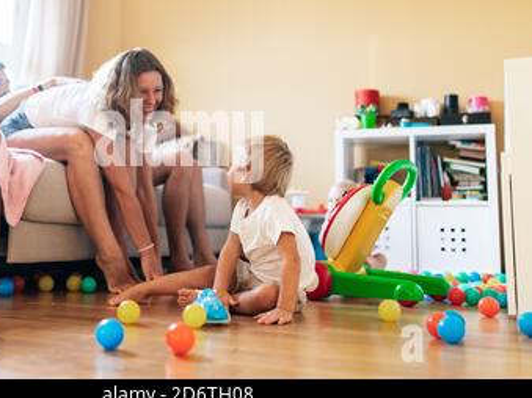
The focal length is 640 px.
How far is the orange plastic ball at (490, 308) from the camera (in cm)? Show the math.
Endpoints: (477, 307), (500, 307)
True size ≈ 5.3 cm
Size in the image = 500 - 477 = 23 px
Depth = focal length × true size / size in the image = 640 × 5.3 / 23 = 147.5 cm
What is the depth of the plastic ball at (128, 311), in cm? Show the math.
Endpoints: (115, 313), (141, 313)
True size ≈ 5.2 cm
Size in the image = 141 - 115 = 26 px
Depth = focal length × true size / size in the image = 640 × 5.2 / 26 = 128.0 cm
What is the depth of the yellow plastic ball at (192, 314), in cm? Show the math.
Endpoints: (194, 302), (194, 329)
True size ≈ 5.3 cm
Size in the image = 329 - 302 = 27 px
Depth = focal length × true size / size in the image = 640 × 5.3 / 27 = 125.6 cm
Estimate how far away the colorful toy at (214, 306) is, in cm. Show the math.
Endpoints: (202, 289), (223, 324)
True size ≈ 8.3 cm
Size in the image = √((223 - 202)² + (324 - 289)²) = 41 px
Depth = focal length × true size / size in the image = 640 × 8.3 / 41 = 129.6 cm
